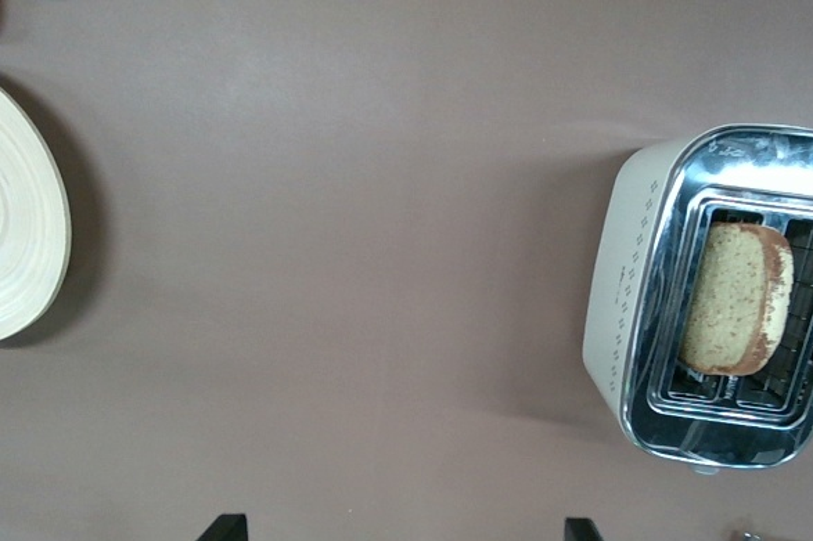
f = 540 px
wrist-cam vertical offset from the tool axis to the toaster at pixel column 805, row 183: 13.8 centimeters up
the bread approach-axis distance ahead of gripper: 19.6 centimeters
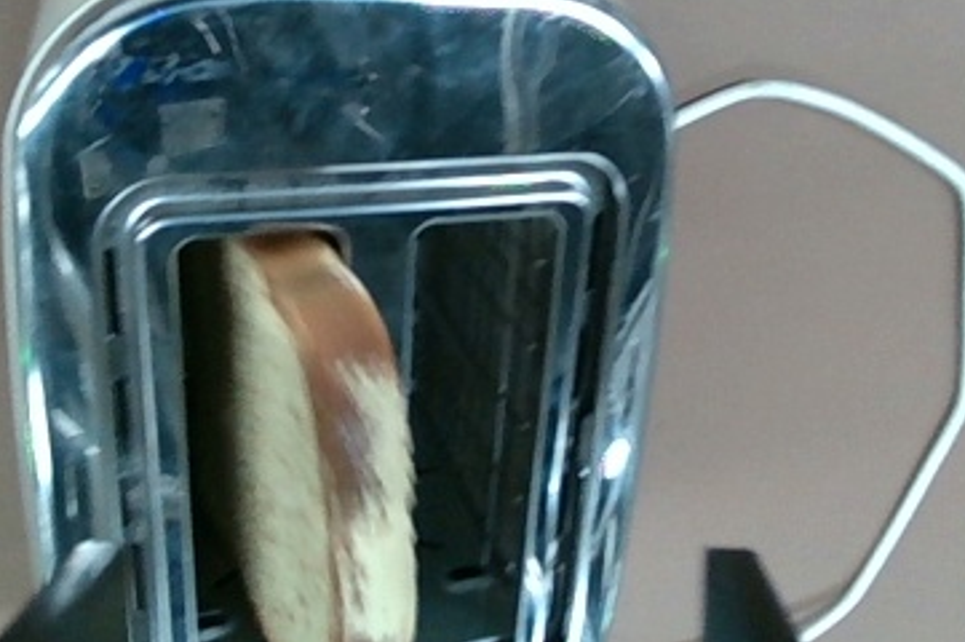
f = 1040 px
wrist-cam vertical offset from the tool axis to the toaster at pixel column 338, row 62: 8.2 centimeters up
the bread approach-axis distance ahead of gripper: 4.3 centimeters
